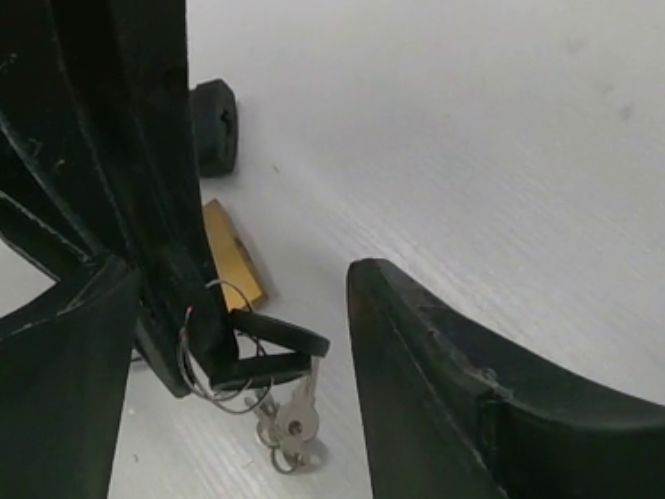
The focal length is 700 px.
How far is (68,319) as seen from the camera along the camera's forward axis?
0.320 feet

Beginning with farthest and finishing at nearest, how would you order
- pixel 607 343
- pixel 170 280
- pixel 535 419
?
pixel 607 343 → pixel 170 280 → pixel 535 419

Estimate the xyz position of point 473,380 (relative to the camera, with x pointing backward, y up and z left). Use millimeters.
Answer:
(-83, -15, -16)

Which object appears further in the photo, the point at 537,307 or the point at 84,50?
the point at 537,307

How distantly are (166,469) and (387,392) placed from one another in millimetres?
266

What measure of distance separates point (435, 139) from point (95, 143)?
24.2 centimetres

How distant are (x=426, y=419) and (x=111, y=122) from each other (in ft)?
0.36

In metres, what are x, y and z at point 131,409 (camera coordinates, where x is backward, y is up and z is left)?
(-0.365, -0.083, 0.105)

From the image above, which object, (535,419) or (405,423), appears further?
(405,423)

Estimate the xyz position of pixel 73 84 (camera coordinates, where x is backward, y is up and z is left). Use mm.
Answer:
(-153, 38, 60)

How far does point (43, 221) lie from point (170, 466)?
0.20 metres

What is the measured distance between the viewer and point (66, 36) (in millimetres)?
150

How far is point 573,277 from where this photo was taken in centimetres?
32.8

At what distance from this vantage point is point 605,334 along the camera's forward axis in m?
0.32

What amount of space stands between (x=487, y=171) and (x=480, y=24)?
0.303 ft

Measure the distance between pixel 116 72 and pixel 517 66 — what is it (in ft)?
0.88

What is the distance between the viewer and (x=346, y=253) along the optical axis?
0.36 metres

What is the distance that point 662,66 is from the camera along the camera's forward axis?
35.2cm

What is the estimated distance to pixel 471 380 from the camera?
8.3 centimetres

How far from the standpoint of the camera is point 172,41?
0.525ft

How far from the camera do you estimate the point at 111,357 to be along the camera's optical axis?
0.401 feet

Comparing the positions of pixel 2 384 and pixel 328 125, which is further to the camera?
pixel 328 125

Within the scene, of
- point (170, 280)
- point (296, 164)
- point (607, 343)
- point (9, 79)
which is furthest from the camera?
point (296, 164)
